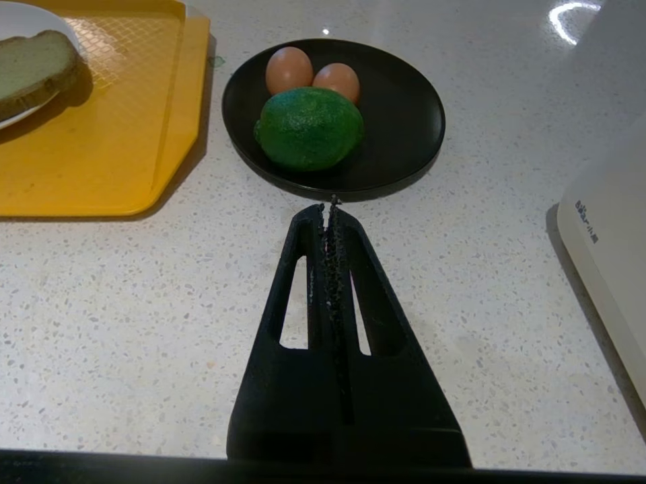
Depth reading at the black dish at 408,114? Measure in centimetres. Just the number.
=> 41.0
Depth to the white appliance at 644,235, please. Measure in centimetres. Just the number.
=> 27.9
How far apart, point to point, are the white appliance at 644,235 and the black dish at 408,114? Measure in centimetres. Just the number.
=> 21.0
